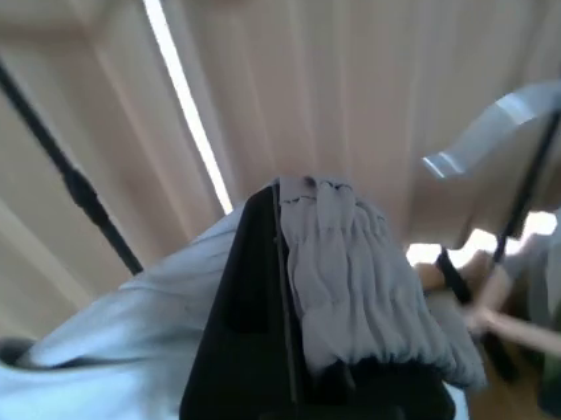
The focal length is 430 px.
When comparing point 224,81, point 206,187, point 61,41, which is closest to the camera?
point 61,41

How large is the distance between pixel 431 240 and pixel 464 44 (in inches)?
25.54

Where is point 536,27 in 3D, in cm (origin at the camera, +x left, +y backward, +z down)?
(-46.8, -82.3, -33.5)

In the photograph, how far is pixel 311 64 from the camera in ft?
2.486

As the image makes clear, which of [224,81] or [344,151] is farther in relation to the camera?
[344,151]

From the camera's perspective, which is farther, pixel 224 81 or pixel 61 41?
pixel 224 81

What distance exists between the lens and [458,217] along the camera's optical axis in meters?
1.243

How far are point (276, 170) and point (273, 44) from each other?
29.4 centimetres

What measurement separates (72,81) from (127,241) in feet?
1.291

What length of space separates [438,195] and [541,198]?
1.001 feet

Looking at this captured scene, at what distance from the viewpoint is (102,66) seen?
2.313 feet

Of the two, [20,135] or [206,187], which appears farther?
[206,187]

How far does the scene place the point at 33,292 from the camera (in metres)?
1.084

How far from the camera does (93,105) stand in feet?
2.415

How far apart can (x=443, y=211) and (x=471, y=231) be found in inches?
5.60

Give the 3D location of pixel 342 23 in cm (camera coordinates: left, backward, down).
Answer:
(-10.4, -73.7, -31.2)

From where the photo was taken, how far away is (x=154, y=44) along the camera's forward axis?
2.117ft

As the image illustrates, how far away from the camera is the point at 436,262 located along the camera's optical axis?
1.353m

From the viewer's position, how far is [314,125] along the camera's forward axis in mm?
850

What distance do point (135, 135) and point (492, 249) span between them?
1.100 meters

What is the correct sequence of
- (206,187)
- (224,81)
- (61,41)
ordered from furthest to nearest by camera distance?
(206,187) > (224,81) > (61,41)

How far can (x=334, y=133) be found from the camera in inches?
35.82

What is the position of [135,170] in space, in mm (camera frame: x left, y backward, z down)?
(292, -874, -81)
